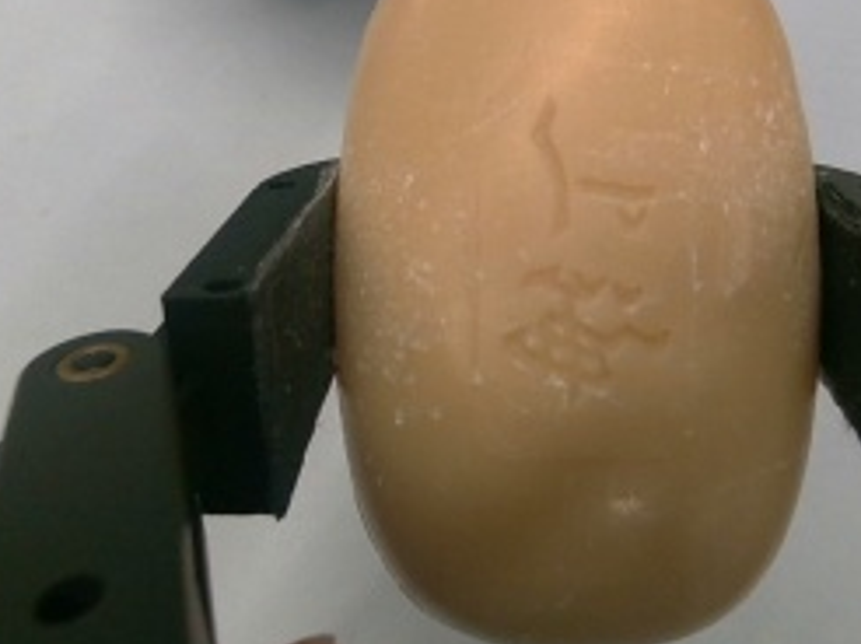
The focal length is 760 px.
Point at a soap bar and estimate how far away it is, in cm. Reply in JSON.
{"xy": [579, 264], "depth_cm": 7.7}
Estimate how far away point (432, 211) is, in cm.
8.0
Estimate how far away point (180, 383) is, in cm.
7.2
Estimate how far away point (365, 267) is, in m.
0.08
